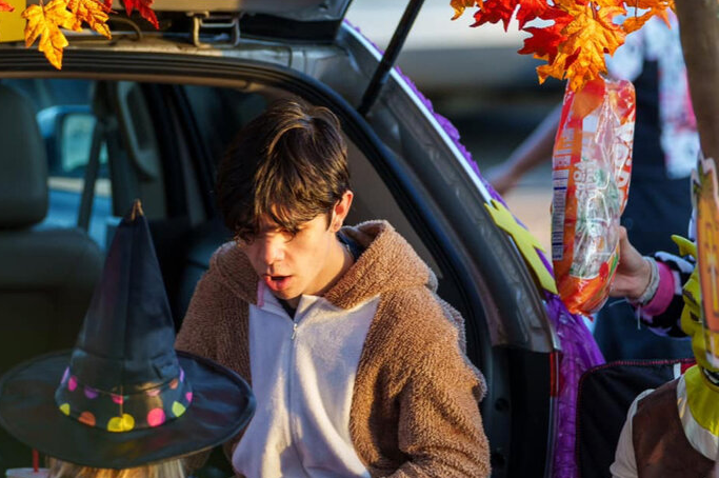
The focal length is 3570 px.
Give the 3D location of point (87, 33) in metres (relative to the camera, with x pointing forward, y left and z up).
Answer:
(7.17, 0.55, 0.41)

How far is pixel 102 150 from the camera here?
9831 mm

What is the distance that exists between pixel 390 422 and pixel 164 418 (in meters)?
1.23

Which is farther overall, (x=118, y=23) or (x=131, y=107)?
(x=131, y=107)

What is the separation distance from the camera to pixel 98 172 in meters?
9.68

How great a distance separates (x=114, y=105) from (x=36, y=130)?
4.21ft

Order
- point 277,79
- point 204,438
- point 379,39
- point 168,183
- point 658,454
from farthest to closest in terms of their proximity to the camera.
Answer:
point 379,39 → point 168,183 → point 277,79 → point 658,454 → point 204,438

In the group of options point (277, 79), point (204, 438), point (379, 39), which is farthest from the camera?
point (379, 39)

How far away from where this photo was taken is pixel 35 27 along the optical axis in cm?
610

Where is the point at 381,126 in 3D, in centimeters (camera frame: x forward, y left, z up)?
(757, -5, 24)

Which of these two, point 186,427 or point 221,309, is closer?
point 186,427

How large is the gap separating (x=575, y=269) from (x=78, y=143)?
4495mm

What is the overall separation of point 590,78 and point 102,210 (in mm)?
3530

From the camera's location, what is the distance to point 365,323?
21.4 ft

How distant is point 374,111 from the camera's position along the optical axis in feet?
25.0

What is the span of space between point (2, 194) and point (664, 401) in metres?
2.27

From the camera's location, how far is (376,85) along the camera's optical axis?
24.9 feet

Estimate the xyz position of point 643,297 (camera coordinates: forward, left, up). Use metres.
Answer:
(6.68, -0.53, -0.11)

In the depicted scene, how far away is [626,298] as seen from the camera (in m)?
6.75

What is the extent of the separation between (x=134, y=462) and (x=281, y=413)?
1456 millimetres

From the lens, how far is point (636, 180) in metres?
9.79

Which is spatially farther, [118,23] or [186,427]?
[118,23]

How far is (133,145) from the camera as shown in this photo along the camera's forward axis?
939 cm
